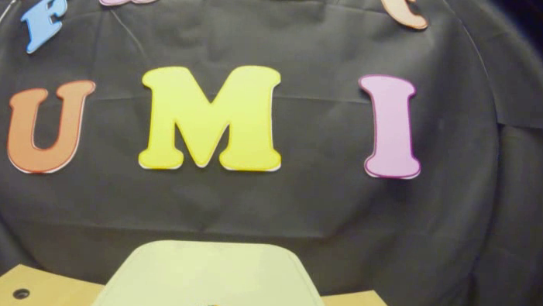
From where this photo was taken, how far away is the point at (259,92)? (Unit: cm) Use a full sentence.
The distance between the lens and the point at (259,92) is 60.2 centimeters.
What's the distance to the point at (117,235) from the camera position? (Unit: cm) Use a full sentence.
The depth of the point at (117,235) is 50.9 centimeters.
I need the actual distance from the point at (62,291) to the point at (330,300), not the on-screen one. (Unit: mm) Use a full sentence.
From the point at (62,291) to the point at (330,300) it is 757 millimeters.
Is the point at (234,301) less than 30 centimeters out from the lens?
yes
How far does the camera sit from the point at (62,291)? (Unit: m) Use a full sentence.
The estimated depth of the point at (62,291) from the camera is 0.378 meters.
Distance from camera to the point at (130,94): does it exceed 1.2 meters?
no
